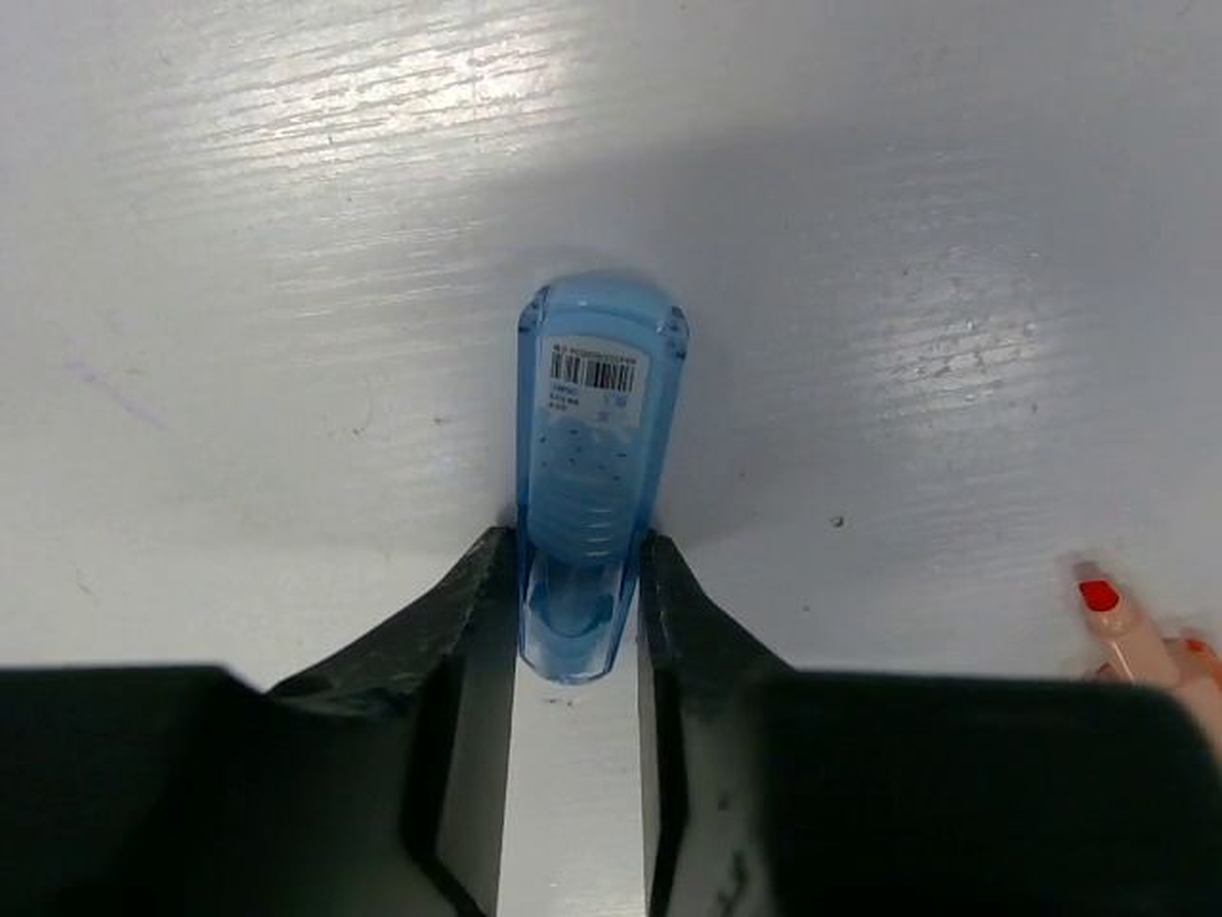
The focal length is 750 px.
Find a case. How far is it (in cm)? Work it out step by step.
Location: (592, 440)
Edge pixels: (517, 476), (660, 479)
Size in pixels = √((660 - 517)² + (479 - 476)²) = 143 px
Actual size ≈ 2.6 cm
Depth = focal length · actual size / size in pixels = 750 · 2.6 / 143 = 13.6 cm
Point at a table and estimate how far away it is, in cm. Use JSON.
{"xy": [230, 232], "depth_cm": 11.9}
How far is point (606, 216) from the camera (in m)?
0.117
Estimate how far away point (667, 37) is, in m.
0.104
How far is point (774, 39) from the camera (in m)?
0.104
